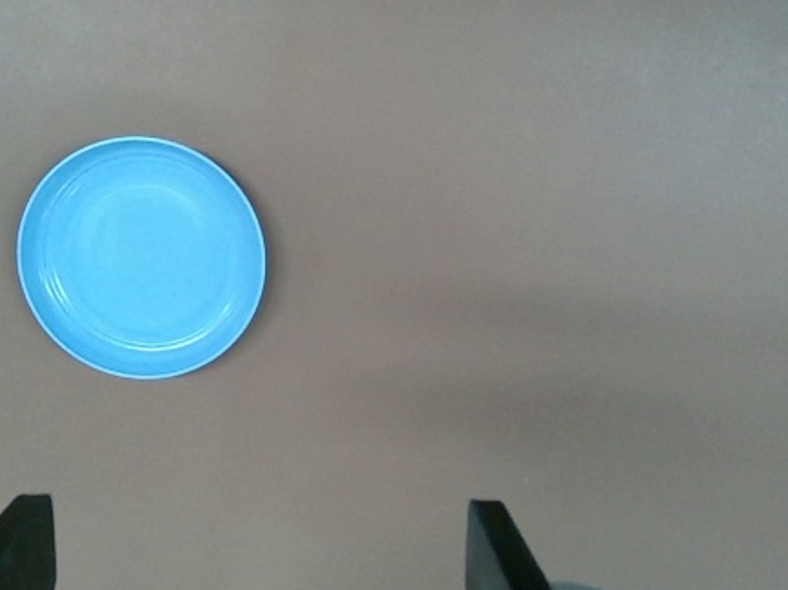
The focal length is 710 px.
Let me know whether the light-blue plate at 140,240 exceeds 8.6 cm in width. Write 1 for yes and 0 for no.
1
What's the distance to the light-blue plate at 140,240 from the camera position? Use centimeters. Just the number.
57.0
